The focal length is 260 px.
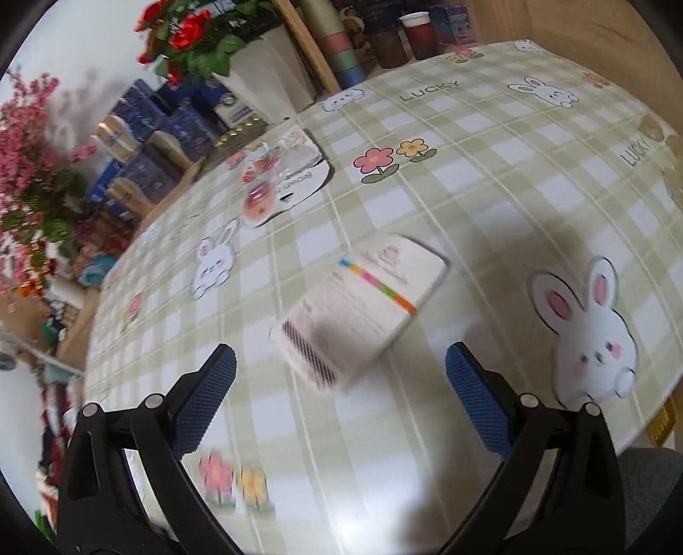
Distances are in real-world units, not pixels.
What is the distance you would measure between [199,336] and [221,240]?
4.61 inches

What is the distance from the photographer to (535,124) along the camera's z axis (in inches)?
7.20

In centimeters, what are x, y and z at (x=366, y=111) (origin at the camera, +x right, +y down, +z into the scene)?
(3.4, -21.9, 30.5)

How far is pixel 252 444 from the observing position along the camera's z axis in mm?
151

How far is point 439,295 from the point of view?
0.153m

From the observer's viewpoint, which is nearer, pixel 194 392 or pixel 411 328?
pixel 194 392

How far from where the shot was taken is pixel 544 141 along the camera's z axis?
17.0 cm

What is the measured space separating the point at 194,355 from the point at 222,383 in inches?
6.26

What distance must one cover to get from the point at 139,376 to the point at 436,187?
1.286 feet

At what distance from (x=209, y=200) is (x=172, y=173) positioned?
0.402 metres

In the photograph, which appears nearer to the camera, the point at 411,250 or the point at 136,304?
the point at 411,250

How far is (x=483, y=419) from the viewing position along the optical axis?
6.9cm

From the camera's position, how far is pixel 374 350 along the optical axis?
0.460 feet

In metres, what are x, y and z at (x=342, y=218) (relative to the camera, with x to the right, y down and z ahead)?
(0.001, -0.047, 0.219)

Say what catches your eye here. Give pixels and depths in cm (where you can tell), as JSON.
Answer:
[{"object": "white card packet", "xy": [363, 308], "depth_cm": 15.5}, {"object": "checked tablecloth", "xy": [491, 205], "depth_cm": 16.6}, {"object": "clear blister pack", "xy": [284, 179]}]

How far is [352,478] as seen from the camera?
118mm

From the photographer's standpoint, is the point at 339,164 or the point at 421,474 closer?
the point at 421,474

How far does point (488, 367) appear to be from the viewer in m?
0.121
